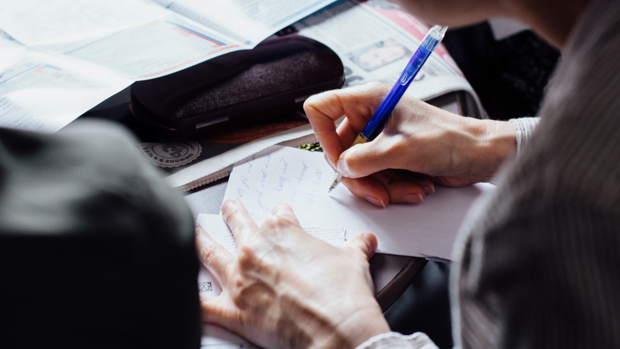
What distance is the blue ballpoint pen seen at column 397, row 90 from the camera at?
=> 353 mm
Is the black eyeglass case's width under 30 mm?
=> no
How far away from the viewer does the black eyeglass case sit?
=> 393 mm
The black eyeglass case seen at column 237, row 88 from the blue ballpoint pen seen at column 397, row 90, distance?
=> 122 mm
